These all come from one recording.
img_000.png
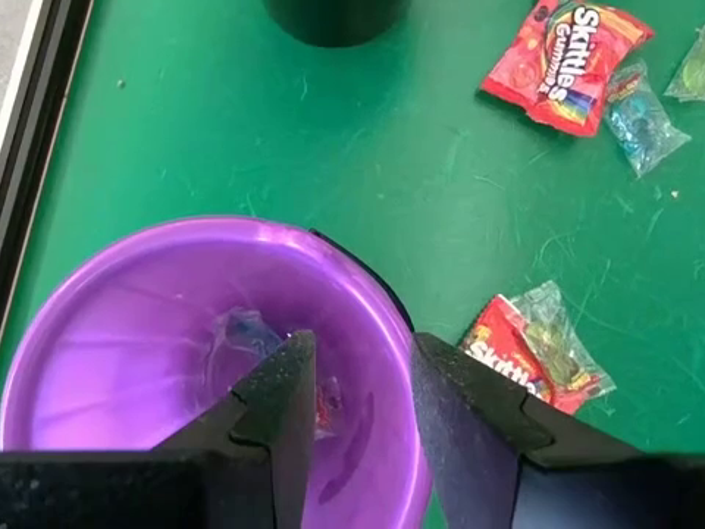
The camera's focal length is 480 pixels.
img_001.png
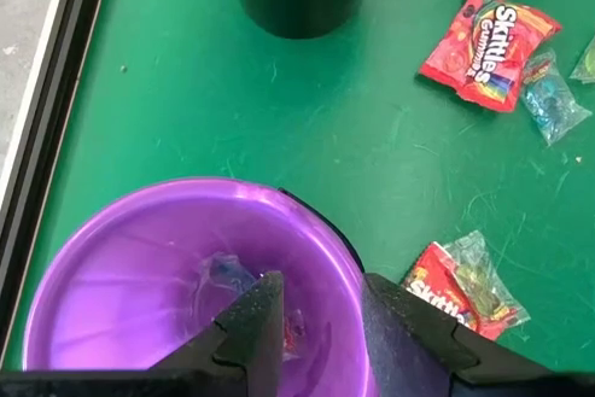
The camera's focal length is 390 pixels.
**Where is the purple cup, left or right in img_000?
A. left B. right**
A

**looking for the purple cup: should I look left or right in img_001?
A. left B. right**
A

